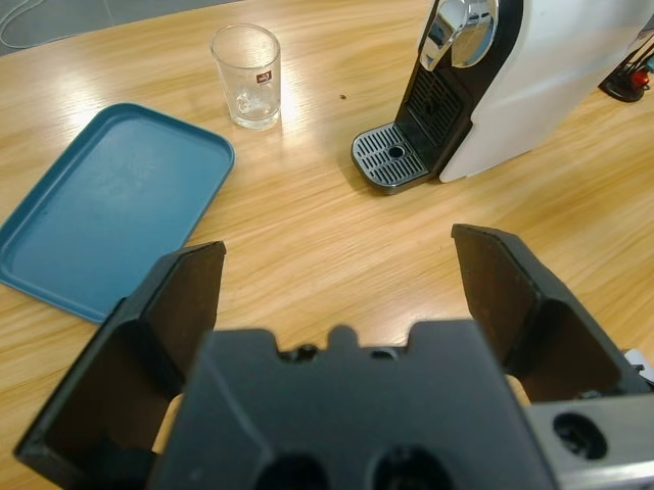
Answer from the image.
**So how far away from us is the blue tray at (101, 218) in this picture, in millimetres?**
318 millimetres

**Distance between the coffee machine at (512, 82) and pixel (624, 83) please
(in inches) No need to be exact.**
18 inches

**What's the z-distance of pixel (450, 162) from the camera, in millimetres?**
348 millimetres

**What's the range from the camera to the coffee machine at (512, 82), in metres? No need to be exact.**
0.25 metres

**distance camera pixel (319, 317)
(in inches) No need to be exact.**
12 inches

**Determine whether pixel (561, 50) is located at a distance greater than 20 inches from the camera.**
no

